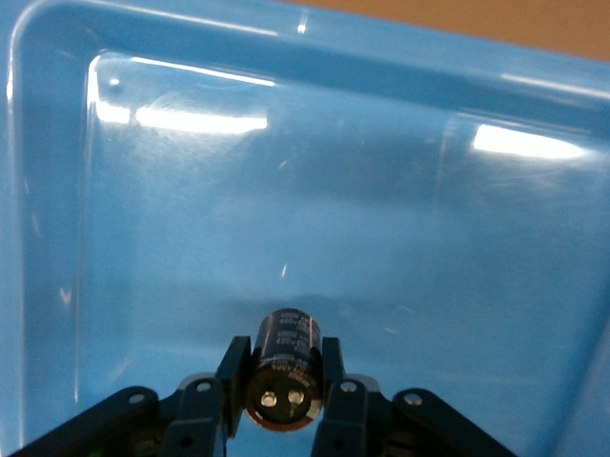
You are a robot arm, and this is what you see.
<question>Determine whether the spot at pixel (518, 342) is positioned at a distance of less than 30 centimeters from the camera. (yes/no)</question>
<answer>yes</answer>
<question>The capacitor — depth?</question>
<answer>12.6 centimeters</answer>
